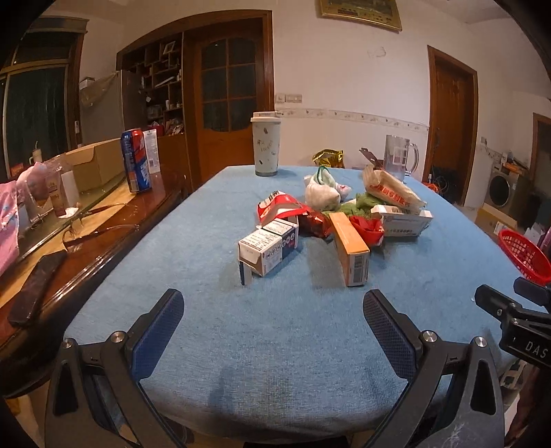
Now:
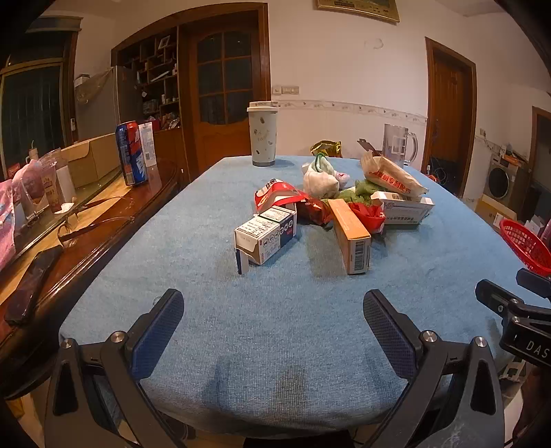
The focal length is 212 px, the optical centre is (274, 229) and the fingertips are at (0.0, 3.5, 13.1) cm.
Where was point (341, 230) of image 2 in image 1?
[341, 243]
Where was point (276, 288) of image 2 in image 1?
[277, 299]
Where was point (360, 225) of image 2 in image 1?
[359, 239]
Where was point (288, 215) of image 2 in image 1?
[290, 228]
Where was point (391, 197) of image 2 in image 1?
[391, 211]
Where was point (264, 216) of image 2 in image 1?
[267, 229]
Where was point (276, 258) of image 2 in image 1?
[278, 270]
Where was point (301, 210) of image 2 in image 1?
[303, 223]
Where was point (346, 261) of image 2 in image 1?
[346, 273]
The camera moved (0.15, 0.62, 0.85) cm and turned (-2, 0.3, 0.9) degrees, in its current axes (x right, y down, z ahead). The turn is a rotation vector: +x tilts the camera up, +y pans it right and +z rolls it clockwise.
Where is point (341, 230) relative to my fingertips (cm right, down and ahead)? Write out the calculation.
In image 1: (341, 243)
Lens distortion: small
Corrected for the turn = (341, 243) rotated by (2, -0.3, -0.9) degrees = (340, 235)
Parallax in y = 235 − 230 = 5 px, too small to triangulate
Depth by eye ≈ 22.5 cm
Right of the camera ≈ 7.4 cm
Down from the camera ≈ 0.1 cm
From the fingertips = (right, down, depth) − fingertips = (7.4, 0.1, 22.5) − (0.0, 3.5, 13.1) = (7.4, -3.4, 9.4) cm
Between the fingers? no
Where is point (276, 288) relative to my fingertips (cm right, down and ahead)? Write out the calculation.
In image 1: (277, 299)
Lens distortion: small
Corrected for the turn = (277, 299) rotated by (2, -0.3, -0.9) degrees = (277, 291)
Parallax in y = 291 − 288 = 3 px, too small to triangulate
Depth by eye ≈ 20.0 cm
Right of the camera ≈ 0.2 cm
Down from the camera ≈ 5.8 cm
From the fingertips = (right, down, depth) − fingertips = (0.2, 5.8, 20.0) − (0.0, 3.5, 13.1) = (0.2, 2.3, 6.9) cm
Between the fingers? no
